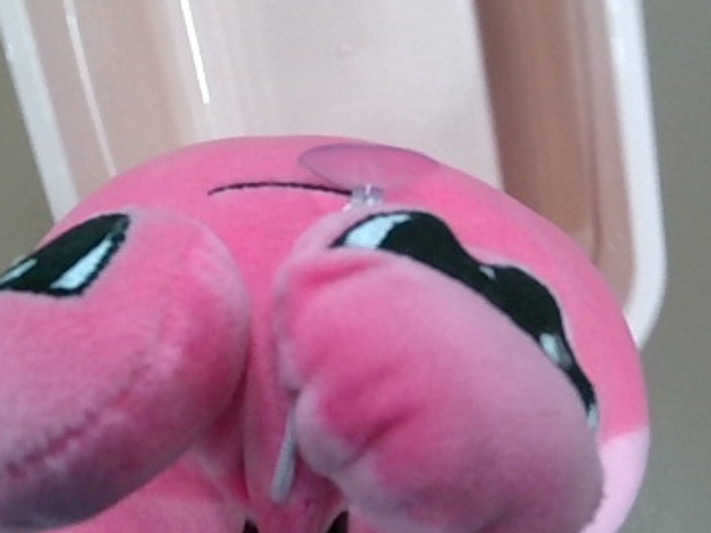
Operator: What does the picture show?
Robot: A close-up of a pink plush toy with black and white markings and a clear suction cup, in front of a pale plastic container.
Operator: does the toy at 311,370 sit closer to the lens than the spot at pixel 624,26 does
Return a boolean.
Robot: true
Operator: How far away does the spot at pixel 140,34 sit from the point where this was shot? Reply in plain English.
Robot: The spot at pixel 140,34 appears at a camera distance of 0.403 metres.
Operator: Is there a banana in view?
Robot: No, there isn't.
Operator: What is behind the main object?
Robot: A pale pink plastic container
